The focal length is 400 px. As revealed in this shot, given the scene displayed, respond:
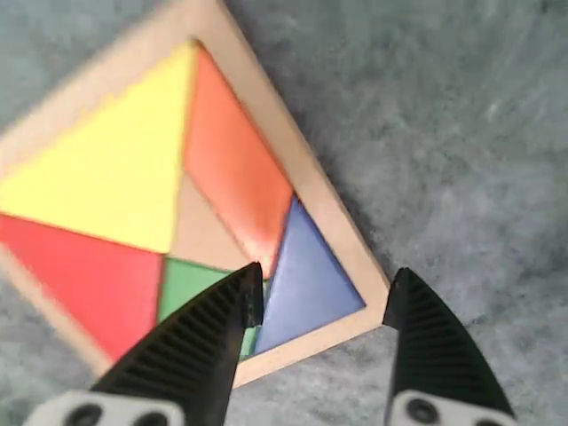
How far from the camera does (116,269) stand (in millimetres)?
162

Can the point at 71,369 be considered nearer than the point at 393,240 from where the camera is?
No

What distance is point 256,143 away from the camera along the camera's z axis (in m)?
0.133

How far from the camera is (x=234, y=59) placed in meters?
0.124

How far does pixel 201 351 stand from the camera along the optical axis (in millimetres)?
93

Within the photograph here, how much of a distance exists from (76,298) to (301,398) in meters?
0.108

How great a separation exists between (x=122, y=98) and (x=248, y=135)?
0.143 feet

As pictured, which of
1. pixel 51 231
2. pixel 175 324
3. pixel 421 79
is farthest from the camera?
pixel 51 231

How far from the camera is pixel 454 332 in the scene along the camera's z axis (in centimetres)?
9.8

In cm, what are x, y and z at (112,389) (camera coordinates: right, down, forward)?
(-3.3, 3.6, 8.0)

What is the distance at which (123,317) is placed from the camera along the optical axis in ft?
0.566

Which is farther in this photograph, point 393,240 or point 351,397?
point 351,397

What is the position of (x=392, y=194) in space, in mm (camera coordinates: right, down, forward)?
(39, -5, 139)

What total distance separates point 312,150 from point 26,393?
0.195 meters

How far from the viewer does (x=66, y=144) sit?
143 millimetres

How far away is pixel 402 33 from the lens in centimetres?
11.7

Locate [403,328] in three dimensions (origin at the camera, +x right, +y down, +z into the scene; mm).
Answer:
(31, 30, 100)

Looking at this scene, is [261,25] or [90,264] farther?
[90,264]

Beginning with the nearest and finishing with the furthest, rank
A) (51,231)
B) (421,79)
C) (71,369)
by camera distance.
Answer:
(421,79) < (51,231) < (71,369)

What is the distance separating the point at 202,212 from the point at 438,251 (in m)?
0.086

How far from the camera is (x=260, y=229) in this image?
14.6cm

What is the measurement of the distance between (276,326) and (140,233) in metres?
0.065

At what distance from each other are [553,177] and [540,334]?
0.064 meters
